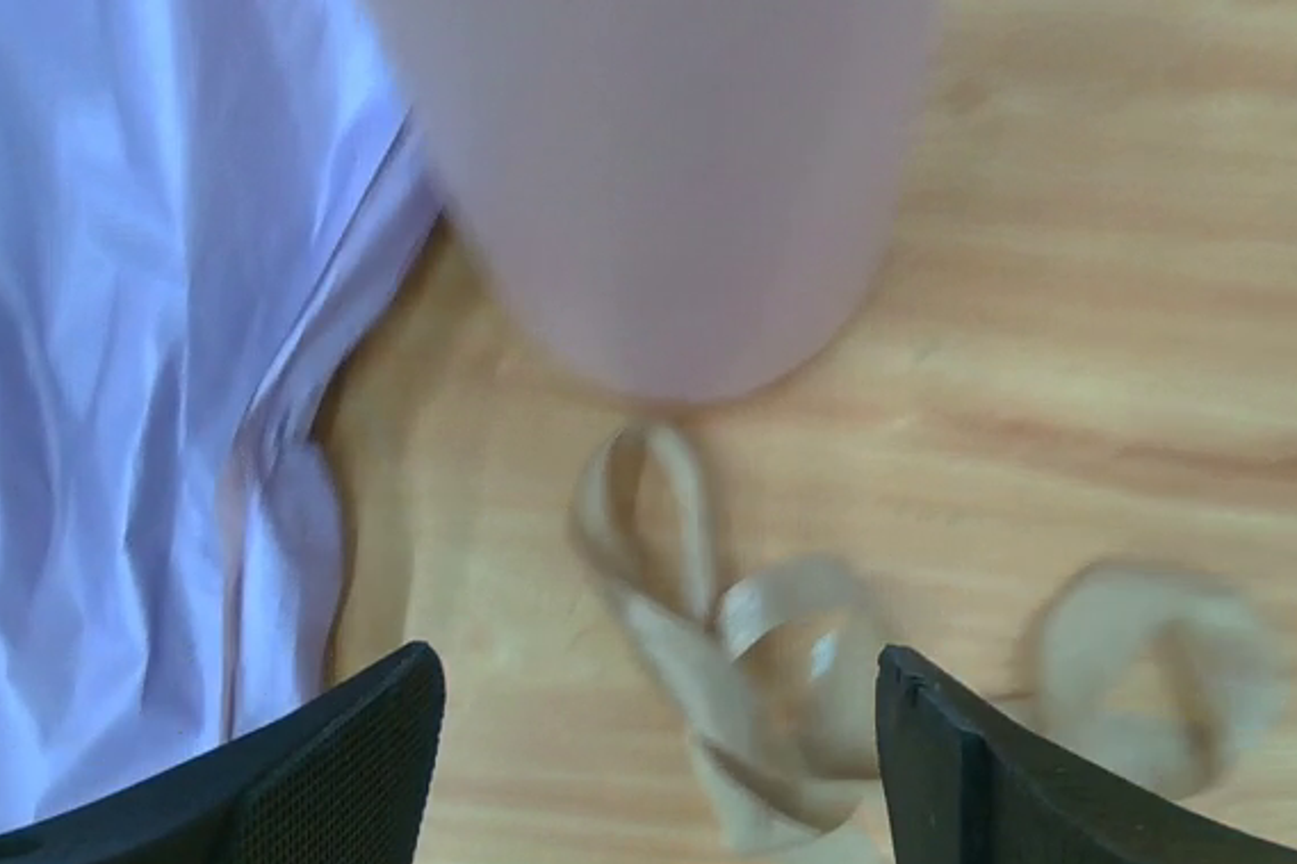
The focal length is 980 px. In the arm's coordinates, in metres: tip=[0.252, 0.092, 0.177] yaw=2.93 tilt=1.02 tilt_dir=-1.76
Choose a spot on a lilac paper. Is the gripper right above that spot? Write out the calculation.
Lilac paper: pixel (153, 210)
Going straight down, the gripper lands at: (697, 682)
Error right in the picture ≈ -0.143 m
Error up in the picture ≈ 0.125 m
Picture right, in the arm's axes = (cos(yaw), sin(yaw)) = (cos(2.93), sin(2.93)) = (-0.978, 0.210)
Picture up, in the arm's axes = (-sin(yaw), cos(yaw)) = (-0.210, -0.978)
Move = error right × picture right + error up × picture up = -0.143 × (-0.978, 0.210) + 0.125 × (-0.210, -0.978) = (0.114, -0.152) m
New position = tip + move = (0.252, 0.092) + (0.114, -0.152) = (0.366, -0.060) m
Length of the move = √(0.114² + (-0.152)²) = 0.190 m
Lined up (within 0.02 m)? 0.190 ≥ 0.02, so no
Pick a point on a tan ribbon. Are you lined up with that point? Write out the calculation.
Tan ribbon: pixel (789, 773)
Going straight down, the gripper lands at: (697, 682)
Error right in the picture ≈ 0.028 m
Error up in the picture ≈ -0.028 m
Picture right, in the arm's axes = (cos(yaw), sin(yaw)) = (cos(2.93), sin(2.93)) = (-0.978, 0.210)
Picture up, in the arm's axes = (-sin(yaw), cos(yaw)) = (-0.210, -0.978)
Move = error right × picture right + error up × picture up = 0.028 × (-0.978, 0.210) + (-0.028) × (-0.210, -0.978) = (-0.022, 0.033) m
New position = tip + move = (0.252, 0.092) + (-0.022, 0.033) = (0.230, 0.125) m
Length of the move = √((-0.022)² + 0.033²) = 0.040 m
Lined up (within 0.02 m)? 0.040 ≥ 0.02, so no
